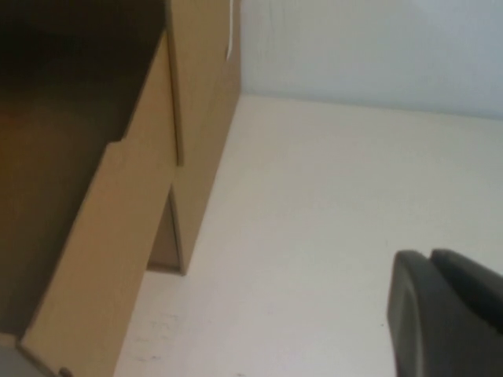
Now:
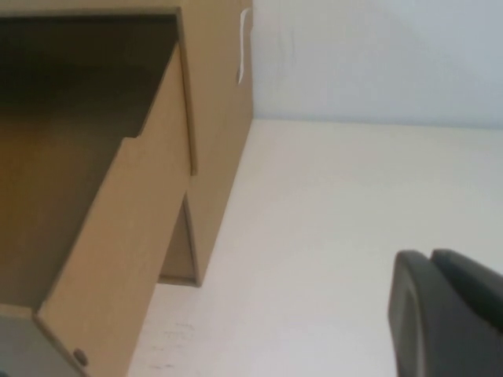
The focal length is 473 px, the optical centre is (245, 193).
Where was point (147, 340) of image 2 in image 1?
[132, 330]
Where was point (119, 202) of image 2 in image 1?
[104, 209]
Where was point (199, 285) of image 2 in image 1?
[183, 273]
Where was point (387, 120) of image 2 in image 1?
[375, 101]
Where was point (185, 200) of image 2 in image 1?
[170, 192]
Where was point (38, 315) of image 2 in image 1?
[21, 343]
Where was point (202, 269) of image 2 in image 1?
[187, 257]
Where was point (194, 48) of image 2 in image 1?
[182, 34]
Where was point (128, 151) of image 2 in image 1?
[112, 157]
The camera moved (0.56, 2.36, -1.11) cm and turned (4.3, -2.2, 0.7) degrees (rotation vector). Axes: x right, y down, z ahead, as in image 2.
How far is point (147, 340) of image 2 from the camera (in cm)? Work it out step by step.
In image 1: (132, 330)
Lens distortion: small
With the camera's turn undone = (132, 330) rotated by (-4.3, 2.2, -0.7) degrees = (150, 369)
Disparity in y = 369 - 340 = 29 px
Pixels from centre = 369 - 193 = 176 px
Depth = (focal length * move down - pixels from centre * move ahead) / disparity = (473 * 2.36 - 176 * (-1.11)) / 29 = (1116.28 - (-195.36)) / 29 = 1311.64 / 29 = 45.2 cm
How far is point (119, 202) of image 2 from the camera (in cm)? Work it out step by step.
In image 1: (104, 209)
Lens distortion: small
With the camera's turn undone = (104, 209) rotated by (-4.3, 2.2, -0.7) degrees = (123, 246)
Disparity in y = 246 - 202 = 44 px
Pixels from centre = 246 - 193 = 53 px
Depth = (focal length * move down - pixels from centre * move ahead) / disparity = (473 * 2.36 - 53 * (-1.11)) / 44 = (1116.28 - (-58.83)) / 44 = 1175.11 / 44 = 26.7 cm
